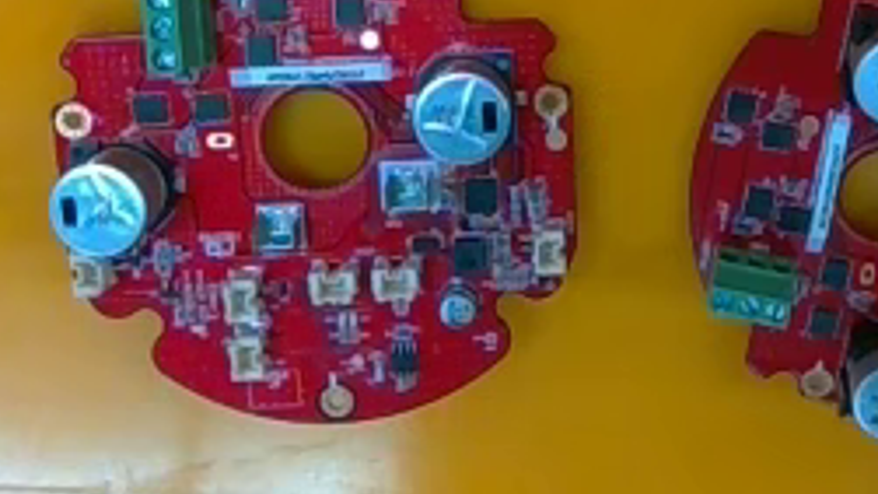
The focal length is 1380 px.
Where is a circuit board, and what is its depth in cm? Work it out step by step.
Pixel: (404, 275)
Edges: (61, 176), (571, 176)
Size in pixels = 571 - 61 = 510 px
Real size ≈ 8.7 cm
Depth = focal length * real size / size in pixels = 1380 * 8.7 / 510 = 23.5 cm
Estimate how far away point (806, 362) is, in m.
0.272
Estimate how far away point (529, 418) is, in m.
0.280
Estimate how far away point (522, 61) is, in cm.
24.7
